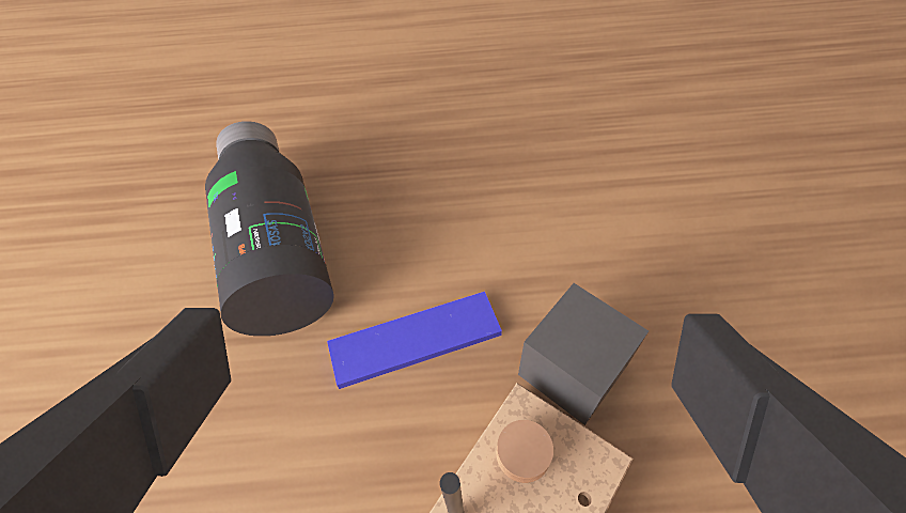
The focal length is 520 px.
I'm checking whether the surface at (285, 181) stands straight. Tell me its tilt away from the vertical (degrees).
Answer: 43
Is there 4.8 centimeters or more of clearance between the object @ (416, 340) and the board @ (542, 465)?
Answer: No
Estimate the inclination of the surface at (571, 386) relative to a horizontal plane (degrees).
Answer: 90
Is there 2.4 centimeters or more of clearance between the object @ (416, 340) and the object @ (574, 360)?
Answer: No
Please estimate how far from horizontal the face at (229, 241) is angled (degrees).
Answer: 27
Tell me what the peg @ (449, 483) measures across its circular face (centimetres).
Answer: 0.5
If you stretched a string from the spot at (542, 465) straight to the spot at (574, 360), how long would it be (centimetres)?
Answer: 3.8
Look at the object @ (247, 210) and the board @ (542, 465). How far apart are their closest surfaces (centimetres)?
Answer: 8.5
